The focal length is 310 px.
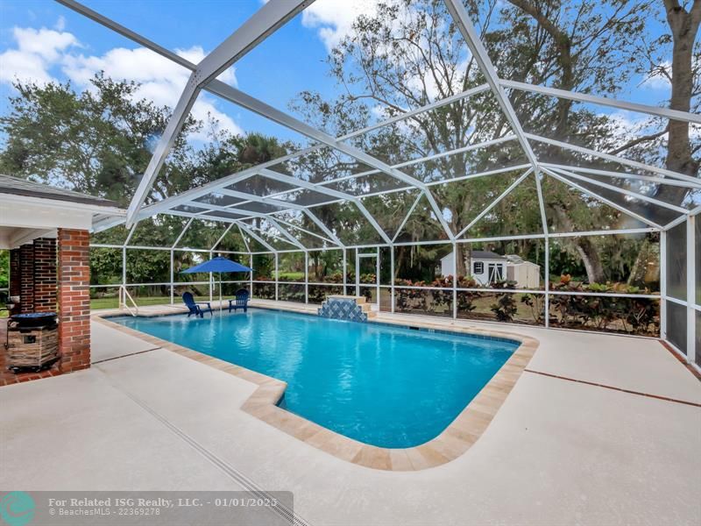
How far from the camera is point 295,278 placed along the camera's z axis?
15.6 m

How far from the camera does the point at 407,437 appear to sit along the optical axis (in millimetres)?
3836

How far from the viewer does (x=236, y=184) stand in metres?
7.47

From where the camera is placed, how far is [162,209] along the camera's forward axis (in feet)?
28.9

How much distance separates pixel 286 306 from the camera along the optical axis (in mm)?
13852

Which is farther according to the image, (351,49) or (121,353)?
(121,353)

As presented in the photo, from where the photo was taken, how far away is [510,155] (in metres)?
6.21

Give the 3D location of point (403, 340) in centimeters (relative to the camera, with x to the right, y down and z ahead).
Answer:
(146, 213, 852)

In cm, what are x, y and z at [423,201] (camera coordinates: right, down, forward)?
(241, -204, 1023)

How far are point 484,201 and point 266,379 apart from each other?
8.43 meters

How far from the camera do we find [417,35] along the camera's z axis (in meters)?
4.21

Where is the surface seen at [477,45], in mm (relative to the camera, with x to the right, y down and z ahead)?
(1266, -2162, 3080)

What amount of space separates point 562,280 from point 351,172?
6.69 metres

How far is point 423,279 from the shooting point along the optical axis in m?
14.0

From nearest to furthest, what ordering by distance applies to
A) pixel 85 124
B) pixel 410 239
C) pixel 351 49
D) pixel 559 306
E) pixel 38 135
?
pixel 351 49 < pixel 85 124 < pixel 38 135 < pixel 559 306 < pixel 410 239

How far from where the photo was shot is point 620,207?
22.9 ft

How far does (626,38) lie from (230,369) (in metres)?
6.38

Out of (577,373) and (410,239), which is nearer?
(577,373)

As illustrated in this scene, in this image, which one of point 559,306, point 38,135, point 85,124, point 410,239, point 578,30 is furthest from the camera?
point 410,239

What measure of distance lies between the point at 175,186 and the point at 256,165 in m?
2.66

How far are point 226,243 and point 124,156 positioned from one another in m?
10.3

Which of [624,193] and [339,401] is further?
[624,193]

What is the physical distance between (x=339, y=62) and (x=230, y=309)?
37.2 feet
